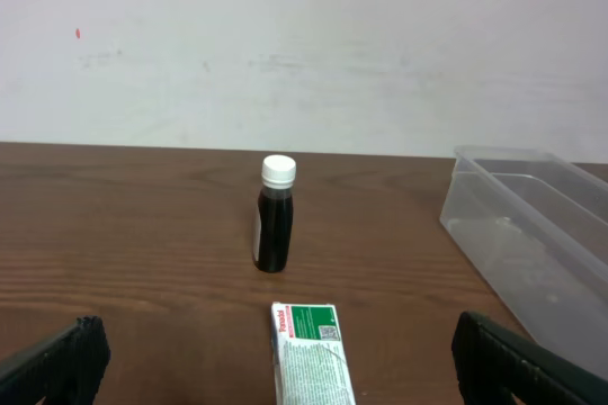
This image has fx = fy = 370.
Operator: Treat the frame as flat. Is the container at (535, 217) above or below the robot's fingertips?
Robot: above
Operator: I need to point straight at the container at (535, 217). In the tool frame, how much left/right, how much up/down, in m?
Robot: right by 0.225 metres, down by 0.075 metres
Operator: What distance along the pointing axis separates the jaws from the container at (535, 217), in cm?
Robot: 20.2 centimetres
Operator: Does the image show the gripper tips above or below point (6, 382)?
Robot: above
